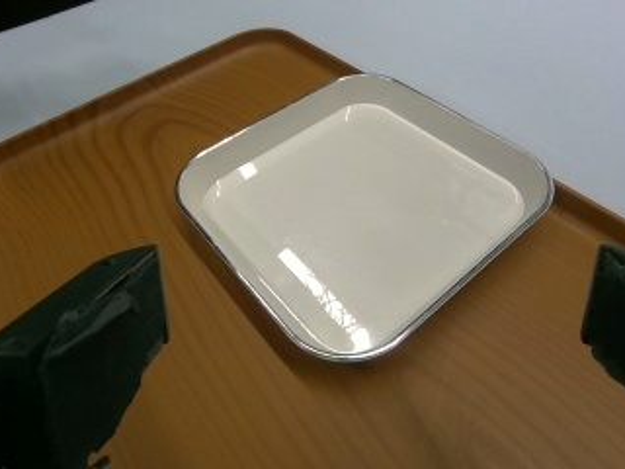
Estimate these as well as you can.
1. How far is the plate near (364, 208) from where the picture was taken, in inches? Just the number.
8.8
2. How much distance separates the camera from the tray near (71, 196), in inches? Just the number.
10.3
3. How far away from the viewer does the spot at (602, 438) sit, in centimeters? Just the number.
14.4
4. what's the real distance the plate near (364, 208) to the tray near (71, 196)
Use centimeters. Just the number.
17.6
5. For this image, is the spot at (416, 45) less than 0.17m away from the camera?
nope
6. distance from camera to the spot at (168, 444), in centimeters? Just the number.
16.6
